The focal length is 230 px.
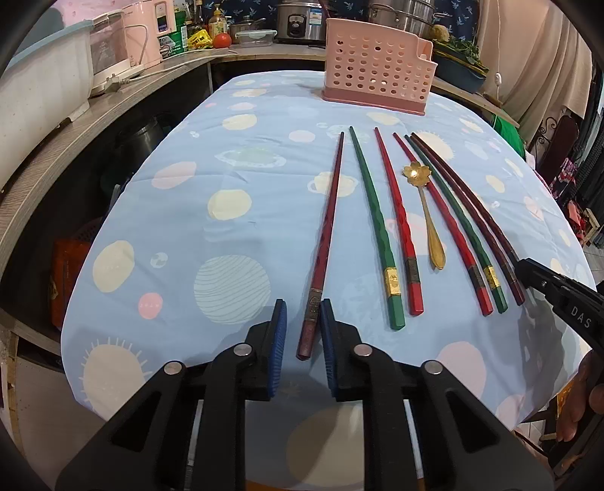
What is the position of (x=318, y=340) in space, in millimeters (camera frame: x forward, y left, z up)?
(117, -8, -51)

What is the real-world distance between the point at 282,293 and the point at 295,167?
12.1 cm

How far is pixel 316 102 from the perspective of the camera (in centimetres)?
31.3

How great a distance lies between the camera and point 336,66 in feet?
0.901

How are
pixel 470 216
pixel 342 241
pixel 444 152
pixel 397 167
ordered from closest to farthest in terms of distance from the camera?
1. pixel 342 241
2. pixel 470 216
3. pixel 397 167
4. pixel 444 152

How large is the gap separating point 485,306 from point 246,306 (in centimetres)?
16.2

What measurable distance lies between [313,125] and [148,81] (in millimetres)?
302

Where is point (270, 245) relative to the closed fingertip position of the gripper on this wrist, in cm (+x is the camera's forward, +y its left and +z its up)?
(2.2, 2.1, 3.5)

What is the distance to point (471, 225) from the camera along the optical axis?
0.173 metres

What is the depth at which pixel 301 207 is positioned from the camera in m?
0.173

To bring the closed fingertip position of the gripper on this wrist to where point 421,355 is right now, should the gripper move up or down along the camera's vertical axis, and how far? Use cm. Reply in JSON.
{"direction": "down", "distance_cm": 2.9}

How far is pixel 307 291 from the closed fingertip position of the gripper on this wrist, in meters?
0.009

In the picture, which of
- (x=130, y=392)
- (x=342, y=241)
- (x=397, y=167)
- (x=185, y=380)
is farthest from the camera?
(x=397, y=167)

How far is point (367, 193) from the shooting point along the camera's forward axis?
18.6 cm

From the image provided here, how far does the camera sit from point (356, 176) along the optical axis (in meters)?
0.200

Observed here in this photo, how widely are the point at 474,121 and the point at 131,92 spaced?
2.272 ft

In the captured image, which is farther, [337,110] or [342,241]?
[337,110]

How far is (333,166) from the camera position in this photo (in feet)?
0.680

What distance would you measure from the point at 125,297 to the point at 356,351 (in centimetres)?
14.8

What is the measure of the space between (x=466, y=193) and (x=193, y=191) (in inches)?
10.63

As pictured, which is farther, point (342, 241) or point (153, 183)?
point (153, 183)

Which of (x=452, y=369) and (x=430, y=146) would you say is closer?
(x=452, y=369)

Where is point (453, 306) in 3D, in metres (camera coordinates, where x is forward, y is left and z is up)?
(0.128, -0.102, -0.041)

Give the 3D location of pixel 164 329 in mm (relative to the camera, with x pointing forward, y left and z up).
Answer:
(114, 83, -50)

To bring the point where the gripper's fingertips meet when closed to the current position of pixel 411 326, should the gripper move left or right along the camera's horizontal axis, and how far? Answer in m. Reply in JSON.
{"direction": "right", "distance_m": 0.065}

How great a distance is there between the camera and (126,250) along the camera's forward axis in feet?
0.473

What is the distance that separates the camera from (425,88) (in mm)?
284
